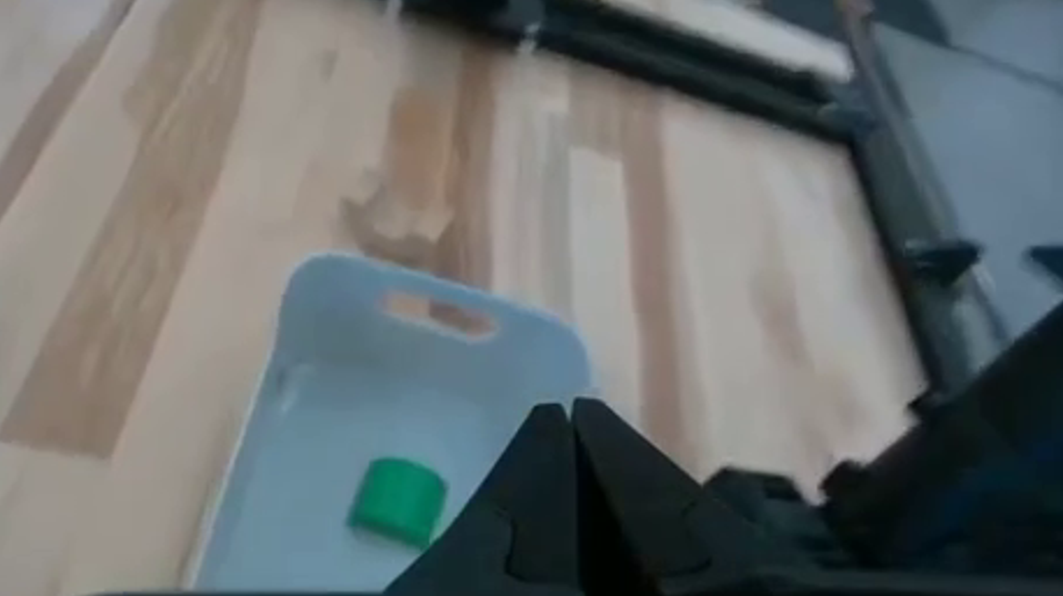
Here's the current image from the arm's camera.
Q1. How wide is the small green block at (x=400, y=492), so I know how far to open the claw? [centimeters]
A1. 3.8 centimetres

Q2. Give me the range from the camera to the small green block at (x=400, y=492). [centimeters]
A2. 33.3 centimetres

